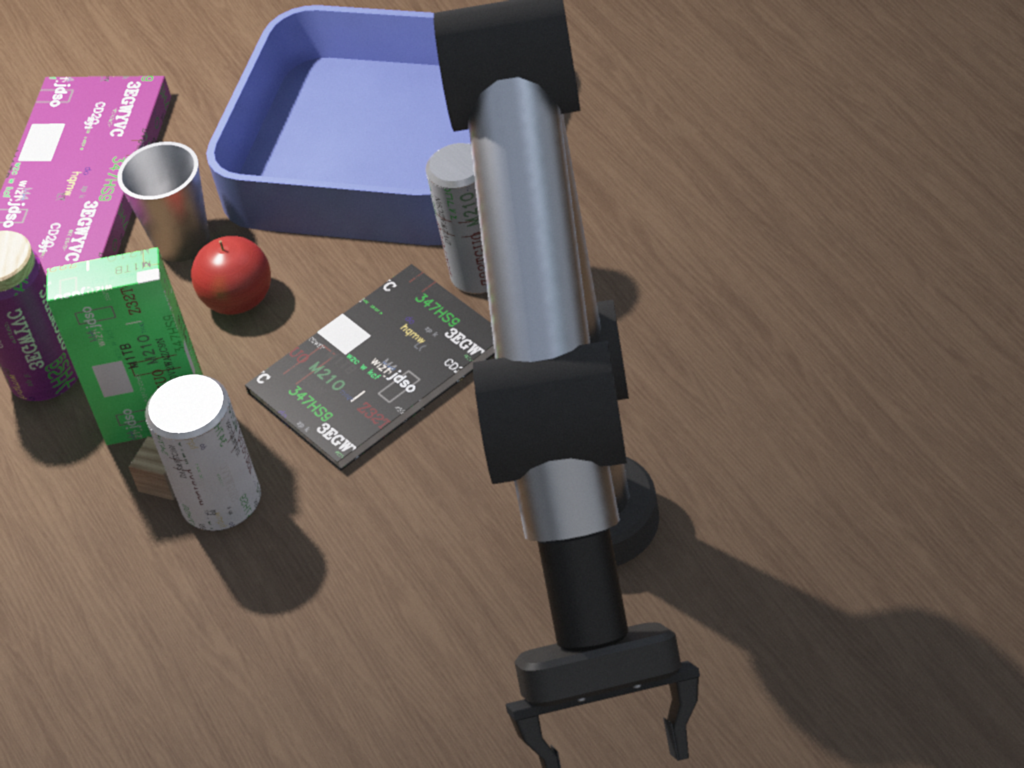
From the lens, the bin at <336, 127> is about 2.29 m away.
The photo places the spot at <606, 615> at a depth of 1.45 m.
Relative to the camera, the can at <203, 452> sits at a depth of 1.92 m.
Looking through the camera, the book at <374, 366> is about 2.08 m away.
In the comparison between the spot at <606, 505> and the spot at <920, 111>, the closer to the camera is the spot at <606, 505>.
From where the picture was taken, the spot at <293, 388> is about 2.07 m away.
The estimated depth of the box at <121, 336> from the camera is 1.98 m.
Between the spot at <540, 741> and the spot at <377, 66>, the one closer to the camera is the spot at <540, 741>.
